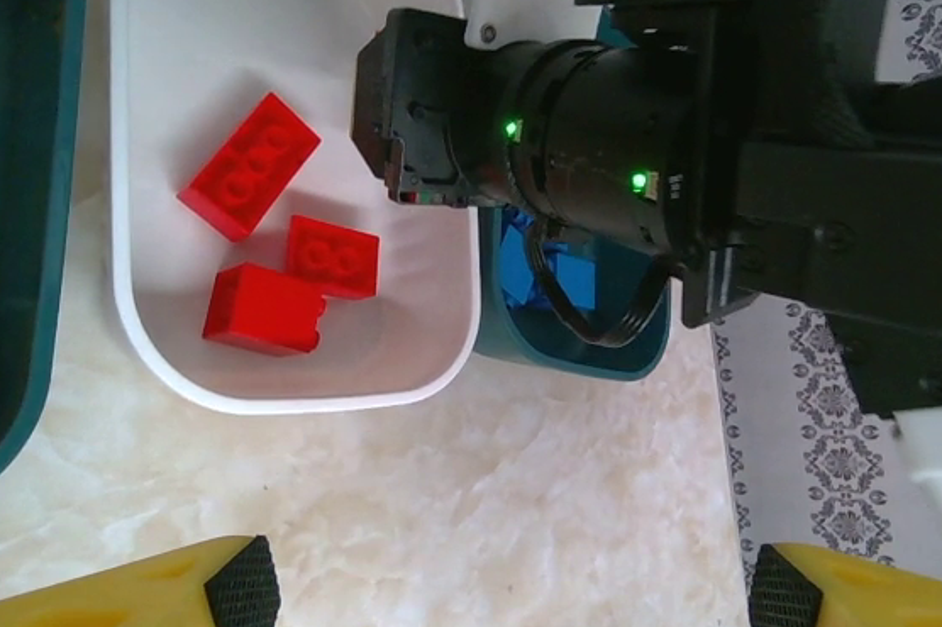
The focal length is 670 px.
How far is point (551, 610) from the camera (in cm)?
43.8
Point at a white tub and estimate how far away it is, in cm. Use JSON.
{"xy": [232, 9], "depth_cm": 32.2}
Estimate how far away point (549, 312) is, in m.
0.460
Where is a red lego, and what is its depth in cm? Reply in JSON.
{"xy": [246, 175], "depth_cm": 29.7}
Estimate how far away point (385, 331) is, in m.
0.362
